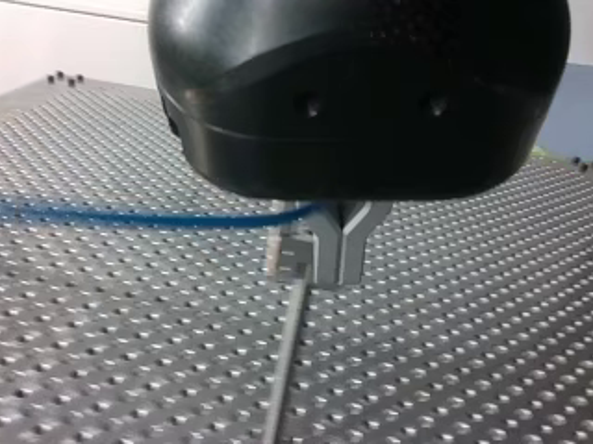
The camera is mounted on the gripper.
the point at column 88, row 80 vs the point at column 460, row 374, which is further away
Answer in a sentence.

Between the point at column 88, row 80 and the point at column 460, row 374, the one lying at greater depth is the point at column 88, row 80.

Is the distance from the camera to the point at column 67, row 97 greater than the distance to the point at column 126, row 369? Write 1 for yes and 0 for no.

1

Does the point at column 519, row 333 or the point at column 210, row 424 sit farther from the camera? Answer in a sentence.

Out of the point at column 519, row 333 and the point at column 210, row 424, the one further from the camera is the point at column 519, row 333.

